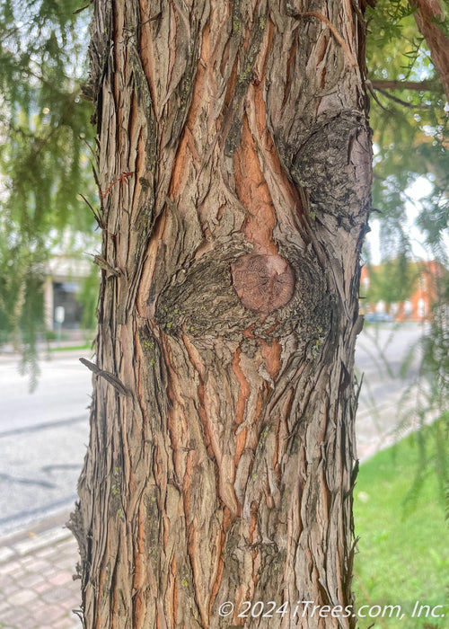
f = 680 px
the knot on trunk near (263,281) est. width:
7 centimeters
